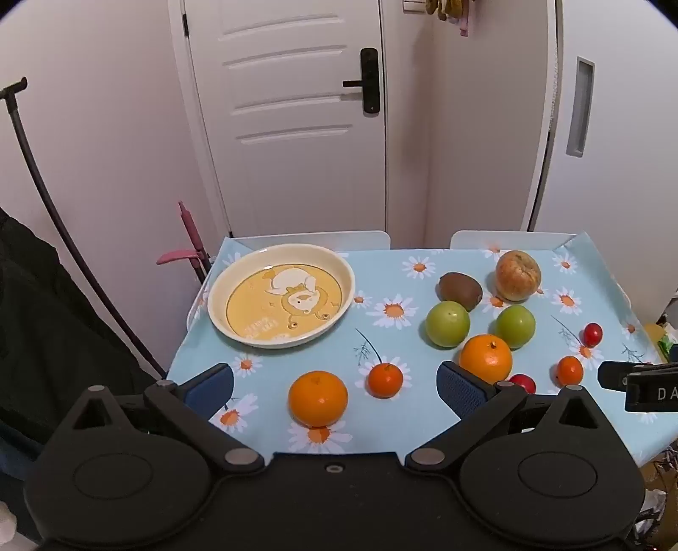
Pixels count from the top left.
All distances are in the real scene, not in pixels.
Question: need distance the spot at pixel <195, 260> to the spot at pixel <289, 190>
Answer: approx. 80 cm

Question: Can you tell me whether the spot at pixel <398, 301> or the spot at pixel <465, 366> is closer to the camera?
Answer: the spot at pixel <465, 366>

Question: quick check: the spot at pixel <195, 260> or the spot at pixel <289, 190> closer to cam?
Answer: the spot at pixel <195, 260>

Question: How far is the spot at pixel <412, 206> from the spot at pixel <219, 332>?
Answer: approx. 120 cm

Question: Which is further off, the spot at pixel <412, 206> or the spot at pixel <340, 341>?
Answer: the spot at pixel <412, 206>

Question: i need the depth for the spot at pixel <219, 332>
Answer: approx. 40 cm

